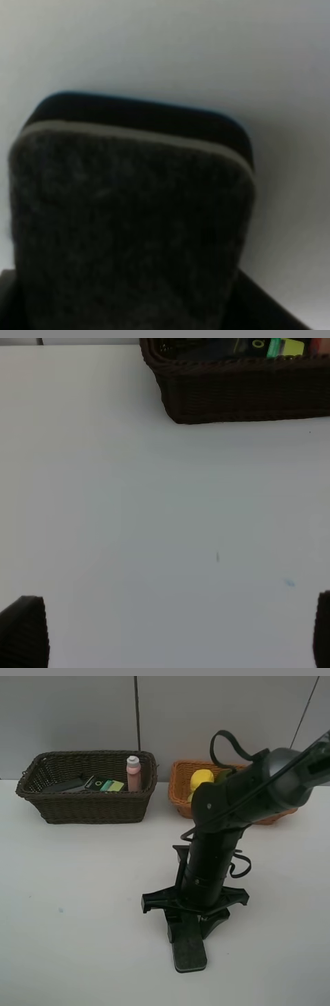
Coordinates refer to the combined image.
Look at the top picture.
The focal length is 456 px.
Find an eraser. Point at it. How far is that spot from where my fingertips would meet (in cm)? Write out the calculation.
Where the fingertips would meet: at (122, 293), depth ~ 12.0 cm
Eraser: at (130, 241), depth ~ 9.4 cm
Forward = object depth - fingertip depth = 9.4 - 12.0 = -2.6 cm
Right of the fingertips ~ 0.1 cm
Down from the fingertips ~ -1.7 cm
Straight-line distance = sqrt(forward**2 + right**2 + down**2) = sqrt((-2.6)**2 + 0.1**2 + (-1.7)**2) = 3.1 cm
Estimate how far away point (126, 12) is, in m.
0.088
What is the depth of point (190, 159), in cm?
8.4
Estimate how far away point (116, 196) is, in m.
0.089
